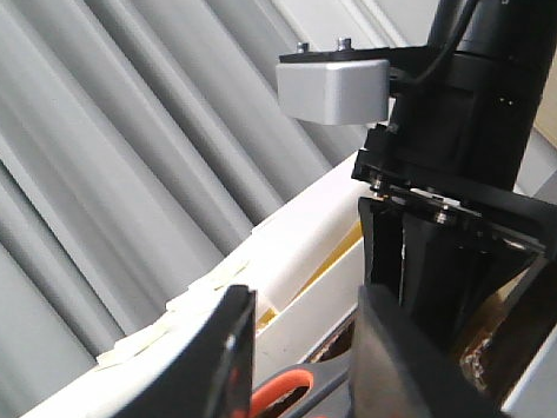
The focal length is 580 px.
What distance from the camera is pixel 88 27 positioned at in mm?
856

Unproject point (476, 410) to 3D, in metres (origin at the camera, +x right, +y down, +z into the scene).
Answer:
(0.025, 0.025, 0.075)

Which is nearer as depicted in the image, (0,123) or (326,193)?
(326,193)

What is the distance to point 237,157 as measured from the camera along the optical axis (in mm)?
931

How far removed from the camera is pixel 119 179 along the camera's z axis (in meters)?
0.828

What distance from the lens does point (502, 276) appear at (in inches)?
9.64

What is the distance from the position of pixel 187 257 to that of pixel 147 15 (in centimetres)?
41.6

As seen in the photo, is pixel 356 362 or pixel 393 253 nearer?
pixel 356 362

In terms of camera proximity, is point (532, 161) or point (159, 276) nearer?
point (159, 276)

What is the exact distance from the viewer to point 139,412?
7.2cm

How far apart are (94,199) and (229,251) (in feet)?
0.685

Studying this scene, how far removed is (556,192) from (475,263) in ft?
2.894

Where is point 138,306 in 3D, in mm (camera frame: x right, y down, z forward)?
(-188, 130, 807)

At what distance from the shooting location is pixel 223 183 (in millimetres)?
939

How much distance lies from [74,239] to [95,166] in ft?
0.375

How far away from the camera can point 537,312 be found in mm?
254

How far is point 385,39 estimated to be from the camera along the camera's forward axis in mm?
1091

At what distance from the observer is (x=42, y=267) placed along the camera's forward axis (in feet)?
2.506

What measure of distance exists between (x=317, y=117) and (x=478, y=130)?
70 mm

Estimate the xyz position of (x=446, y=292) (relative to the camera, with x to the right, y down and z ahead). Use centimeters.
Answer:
(7.1, 3.5, 24.5)

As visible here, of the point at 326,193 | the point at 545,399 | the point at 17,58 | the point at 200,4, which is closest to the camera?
the point at 545,399

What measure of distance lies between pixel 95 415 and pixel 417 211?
0.654 feet

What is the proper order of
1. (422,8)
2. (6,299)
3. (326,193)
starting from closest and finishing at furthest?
(326,193) < (6,299) < (422,8)
